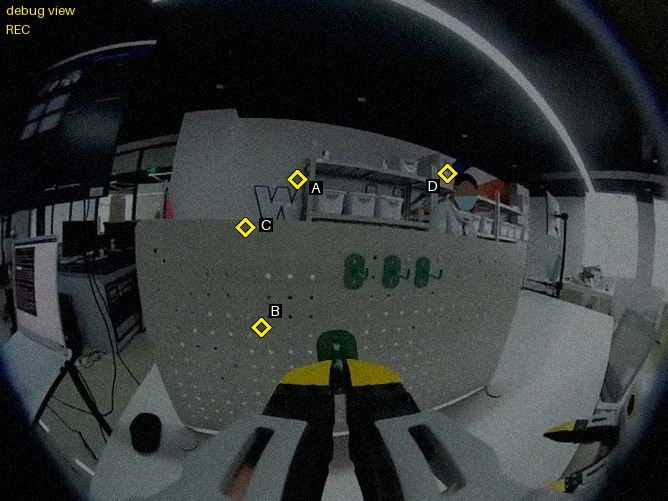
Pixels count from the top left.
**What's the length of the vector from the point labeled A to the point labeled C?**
approx. 258.6cm

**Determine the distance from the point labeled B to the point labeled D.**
approx. 303.6cm

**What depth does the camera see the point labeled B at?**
approx. 25.6cm

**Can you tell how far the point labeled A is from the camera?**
approx. 261.4cm

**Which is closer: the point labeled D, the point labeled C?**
the point labeled C

